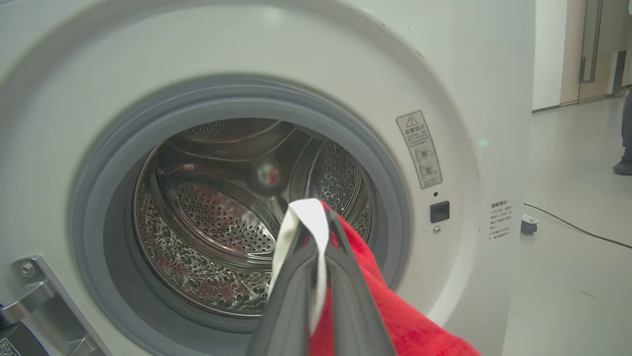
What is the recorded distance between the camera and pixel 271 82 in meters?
0.186

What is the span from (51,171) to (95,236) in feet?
0.211

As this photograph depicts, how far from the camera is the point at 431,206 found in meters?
0.221

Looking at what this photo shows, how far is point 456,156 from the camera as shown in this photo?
0.203 m

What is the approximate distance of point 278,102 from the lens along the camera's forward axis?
192 millimetres

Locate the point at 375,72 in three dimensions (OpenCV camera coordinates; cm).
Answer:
(4.5, -9.2, 18.3)

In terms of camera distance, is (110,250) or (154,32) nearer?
(154,32)

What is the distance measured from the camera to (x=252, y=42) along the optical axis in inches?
6.63

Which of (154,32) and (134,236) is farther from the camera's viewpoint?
(134,236)

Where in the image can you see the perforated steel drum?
(213, 218)

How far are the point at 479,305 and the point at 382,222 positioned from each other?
153 millimetres

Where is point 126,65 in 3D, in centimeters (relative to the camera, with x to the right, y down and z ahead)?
(-13.2, -8.8, 15.8)

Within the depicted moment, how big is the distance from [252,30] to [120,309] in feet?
0.901

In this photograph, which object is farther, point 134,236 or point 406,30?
point 134,236

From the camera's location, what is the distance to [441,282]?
9.92 inches

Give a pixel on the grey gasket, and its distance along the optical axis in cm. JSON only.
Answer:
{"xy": [98, 162], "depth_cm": 18.5}

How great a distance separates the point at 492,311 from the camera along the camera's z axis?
0.271 metres

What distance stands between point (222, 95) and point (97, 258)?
0.188 metres

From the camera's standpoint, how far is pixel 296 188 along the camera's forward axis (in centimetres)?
56.7
